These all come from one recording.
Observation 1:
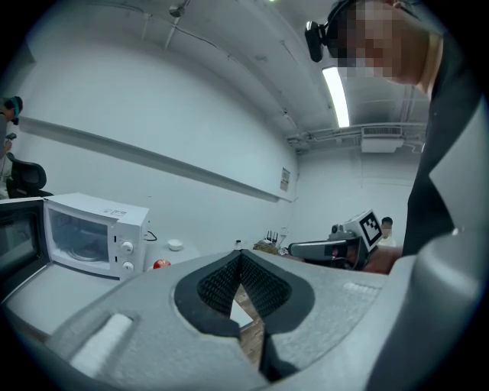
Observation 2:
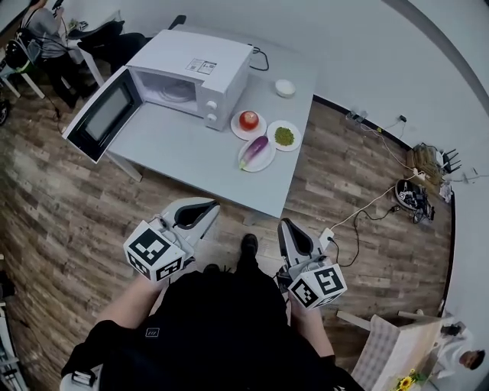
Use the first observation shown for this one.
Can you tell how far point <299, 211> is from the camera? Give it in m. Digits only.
3.04
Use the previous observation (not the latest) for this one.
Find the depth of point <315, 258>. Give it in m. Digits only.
0.17
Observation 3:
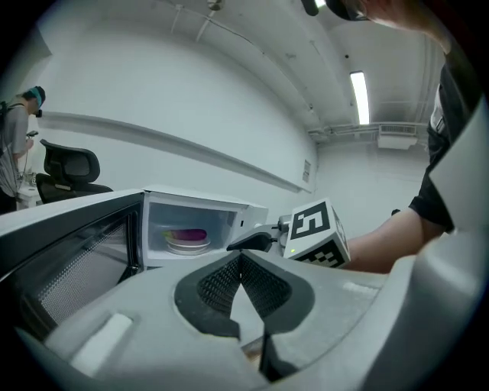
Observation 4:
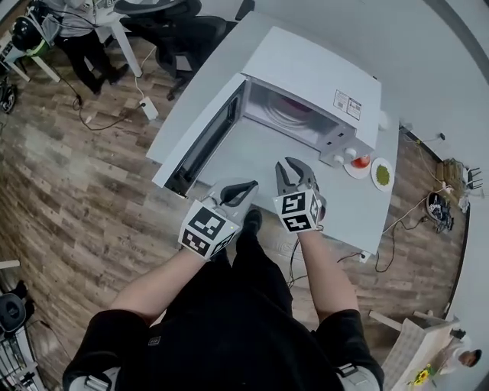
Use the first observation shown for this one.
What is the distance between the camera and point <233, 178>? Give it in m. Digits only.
1.78
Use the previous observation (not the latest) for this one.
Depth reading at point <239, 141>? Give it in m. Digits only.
1.51
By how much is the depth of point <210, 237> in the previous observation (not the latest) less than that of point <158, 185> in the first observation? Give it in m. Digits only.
0.71
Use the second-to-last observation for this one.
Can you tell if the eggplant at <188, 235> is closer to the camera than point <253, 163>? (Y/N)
Y
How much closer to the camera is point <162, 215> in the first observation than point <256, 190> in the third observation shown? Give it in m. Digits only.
0.75
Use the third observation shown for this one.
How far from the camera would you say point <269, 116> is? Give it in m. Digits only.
1.79
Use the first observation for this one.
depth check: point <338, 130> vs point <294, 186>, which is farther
point <294, 186>
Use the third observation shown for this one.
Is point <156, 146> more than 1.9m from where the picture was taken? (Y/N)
N
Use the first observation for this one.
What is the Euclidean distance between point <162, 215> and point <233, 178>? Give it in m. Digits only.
1.12
